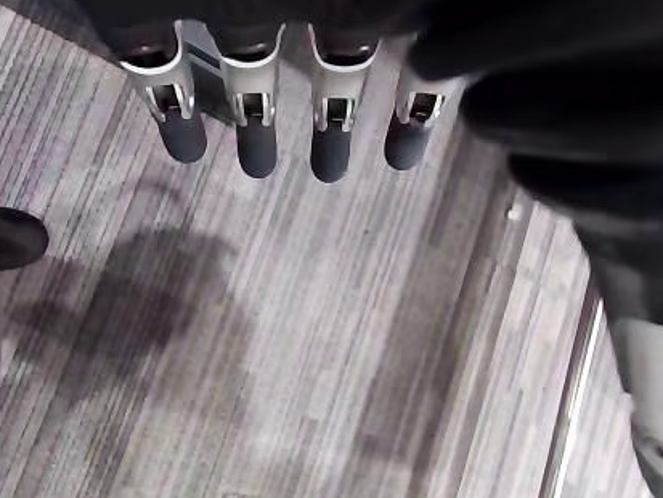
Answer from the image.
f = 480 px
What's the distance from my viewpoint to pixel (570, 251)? That's 0.928 m.
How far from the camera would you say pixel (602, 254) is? I'd estimate 0.087 m.
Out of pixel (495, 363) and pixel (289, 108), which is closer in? Looks like pixel (289, 108).
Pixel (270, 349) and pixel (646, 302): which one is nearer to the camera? Pretty sure it's pixel (646, 302).
